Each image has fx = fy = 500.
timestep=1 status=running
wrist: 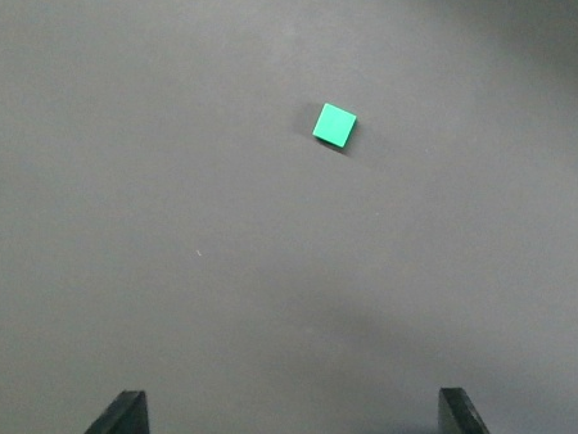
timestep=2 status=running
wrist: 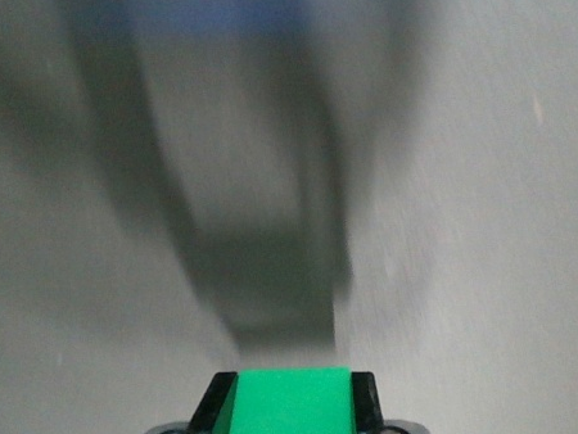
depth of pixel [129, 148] I'd say 13.8 cm.
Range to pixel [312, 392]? 13.8 cm.
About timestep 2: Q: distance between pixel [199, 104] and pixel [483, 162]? approx 7.8 cm
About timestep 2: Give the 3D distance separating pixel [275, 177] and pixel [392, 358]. I get 8.8 cm.
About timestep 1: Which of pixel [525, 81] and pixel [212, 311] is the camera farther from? It would be pixel [212, 311].
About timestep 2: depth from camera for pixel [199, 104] Around 13.0 cm.
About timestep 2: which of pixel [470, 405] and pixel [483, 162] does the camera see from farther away My answer is pixel [470, 405].
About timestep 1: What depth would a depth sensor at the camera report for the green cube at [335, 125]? Estimated at 53.2 cm.
